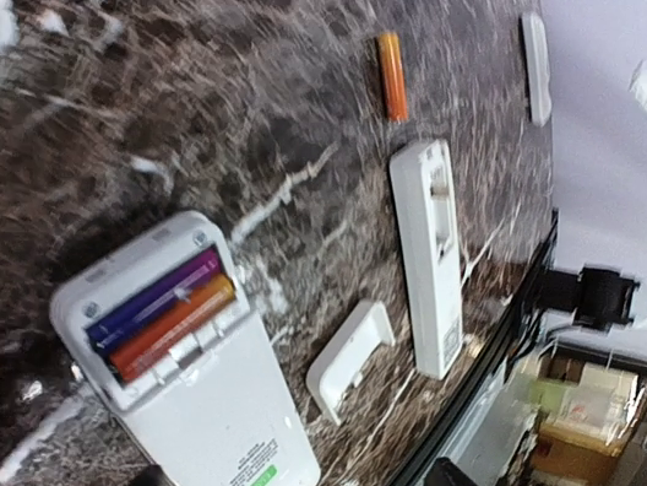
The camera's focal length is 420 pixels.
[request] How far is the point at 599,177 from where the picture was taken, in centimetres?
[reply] 60.9 cm
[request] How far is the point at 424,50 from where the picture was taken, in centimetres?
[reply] 22.9 cm
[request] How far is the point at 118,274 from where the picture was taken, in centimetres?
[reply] 9.5 cm
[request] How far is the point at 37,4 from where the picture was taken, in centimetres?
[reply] 7.7 cm
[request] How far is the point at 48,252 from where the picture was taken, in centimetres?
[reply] 9.2 cm
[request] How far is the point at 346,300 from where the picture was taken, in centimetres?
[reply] 19.6 cm
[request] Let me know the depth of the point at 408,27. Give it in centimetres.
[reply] 21.3 cm
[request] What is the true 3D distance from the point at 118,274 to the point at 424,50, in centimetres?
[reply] 21.3 cm
